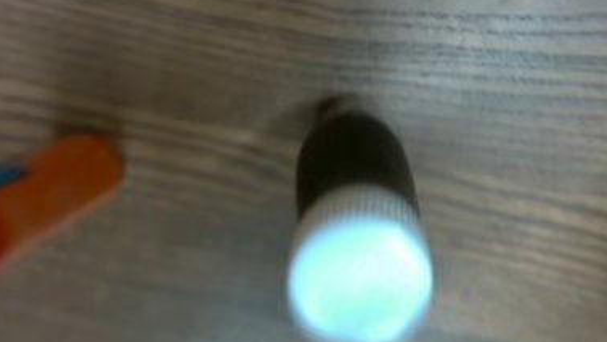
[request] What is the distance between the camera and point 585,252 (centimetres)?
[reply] I'd estimate 20.6 cm.
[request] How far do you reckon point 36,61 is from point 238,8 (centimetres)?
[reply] Estimated: 7.8 cm.
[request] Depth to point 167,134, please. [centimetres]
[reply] Around 21.3 cm.
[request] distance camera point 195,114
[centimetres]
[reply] About 21.0 cm.
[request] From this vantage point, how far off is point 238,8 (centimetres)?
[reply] The camera is 20.0 cm from point 238,8.
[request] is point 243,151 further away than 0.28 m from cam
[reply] no
